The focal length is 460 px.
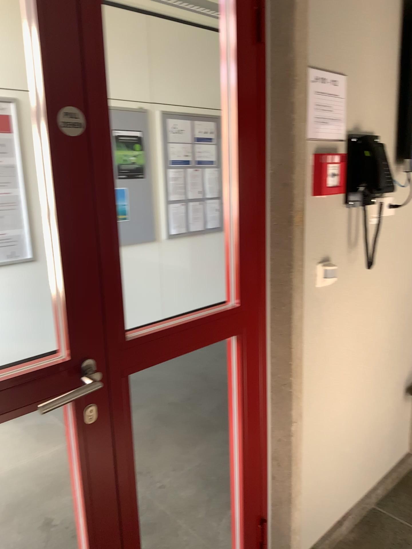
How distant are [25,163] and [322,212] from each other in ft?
8.79

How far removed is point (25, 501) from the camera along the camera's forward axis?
2.18 meters

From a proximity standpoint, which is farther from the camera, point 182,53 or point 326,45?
point 182,53

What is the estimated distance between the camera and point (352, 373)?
6.22 feet

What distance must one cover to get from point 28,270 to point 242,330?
8.76 ft

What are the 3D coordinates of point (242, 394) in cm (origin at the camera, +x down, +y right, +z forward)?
(39, 12, 149)

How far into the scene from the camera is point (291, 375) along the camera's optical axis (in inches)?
60.2

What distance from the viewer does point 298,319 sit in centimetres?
150

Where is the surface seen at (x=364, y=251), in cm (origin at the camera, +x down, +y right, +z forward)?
(-9, 63, 183)

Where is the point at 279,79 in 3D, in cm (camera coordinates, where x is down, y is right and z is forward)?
(-56, 21, 133)

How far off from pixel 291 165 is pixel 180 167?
3.31 m

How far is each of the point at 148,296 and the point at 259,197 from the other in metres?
3.24

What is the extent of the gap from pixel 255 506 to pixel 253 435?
0.89ft

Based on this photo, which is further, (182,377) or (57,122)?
(182,377)

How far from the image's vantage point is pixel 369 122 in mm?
1712

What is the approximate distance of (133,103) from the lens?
13.5 ft

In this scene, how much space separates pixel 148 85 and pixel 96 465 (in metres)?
3.77

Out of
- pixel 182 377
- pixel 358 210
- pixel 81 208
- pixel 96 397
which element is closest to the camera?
pixel 81 208

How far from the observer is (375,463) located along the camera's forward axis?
2.19m

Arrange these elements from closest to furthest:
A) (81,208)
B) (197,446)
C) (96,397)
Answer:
(81,208)
(96,397)
(197,446)

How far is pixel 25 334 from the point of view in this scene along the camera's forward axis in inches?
144

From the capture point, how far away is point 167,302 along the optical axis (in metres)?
4.73

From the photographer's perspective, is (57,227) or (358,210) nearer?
(57,227)
